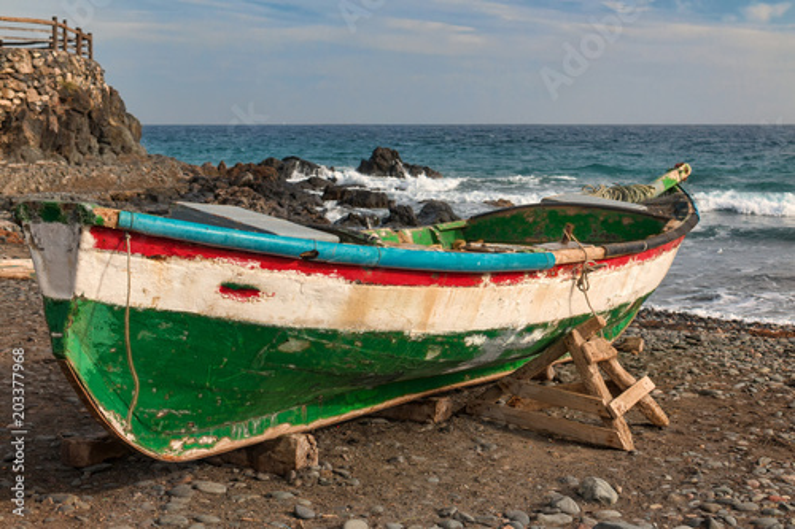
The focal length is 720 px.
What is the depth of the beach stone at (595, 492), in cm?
414.8
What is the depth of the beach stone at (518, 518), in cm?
390.2
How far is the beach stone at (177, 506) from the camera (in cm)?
386.8
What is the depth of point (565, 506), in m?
3.998
